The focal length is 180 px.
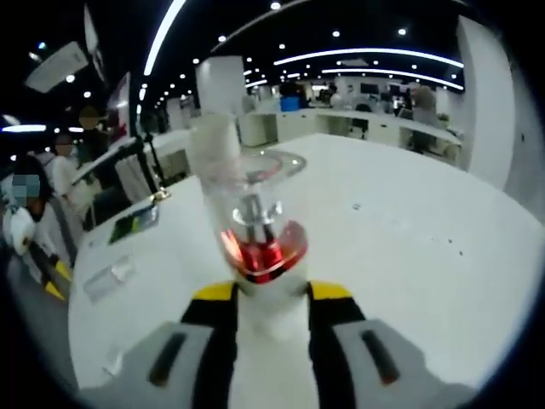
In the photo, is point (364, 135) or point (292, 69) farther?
point (292, 69)

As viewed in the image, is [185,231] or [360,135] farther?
[360,135]

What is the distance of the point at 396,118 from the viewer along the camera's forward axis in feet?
6.909

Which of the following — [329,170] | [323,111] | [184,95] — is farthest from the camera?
[184,95]

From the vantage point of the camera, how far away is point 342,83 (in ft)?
13.122

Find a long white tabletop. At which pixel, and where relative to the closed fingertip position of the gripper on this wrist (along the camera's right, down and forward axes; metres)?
[409, 229], offset (0.215, -0.011, 0.104)

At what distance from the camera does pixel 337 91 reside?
390.5 cm

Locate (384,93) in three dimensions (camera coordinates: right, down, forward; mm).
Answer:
(2963, -2922, 3375)

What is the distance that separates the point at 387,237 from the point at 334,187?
17.6 centimetres

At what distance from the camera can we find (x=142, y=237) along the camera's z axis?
0.292m

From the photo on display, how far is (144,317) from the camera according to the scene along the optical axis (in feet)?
0.485

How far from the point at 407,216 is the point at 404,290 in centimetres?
16.0

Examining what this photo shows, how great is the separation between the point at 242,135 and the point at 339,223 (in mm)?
3736

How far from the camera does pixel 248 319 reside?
0.158 meters

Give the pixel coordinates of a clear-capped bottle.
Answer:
(255, 221)

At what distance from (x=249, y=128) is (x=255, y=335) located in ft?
12.117

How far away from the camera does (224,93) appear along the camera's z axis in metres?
3.650

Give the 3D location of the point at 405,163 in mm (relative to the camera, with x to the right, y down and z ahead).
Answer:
(454, -137, 475)

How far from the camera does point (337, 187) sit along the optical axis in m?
0.377

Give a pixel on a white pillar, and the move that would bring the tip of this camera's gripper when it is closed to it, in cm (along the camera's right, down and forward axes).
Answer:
(220, 85), offset (-129.4, -291.2, 338.6)
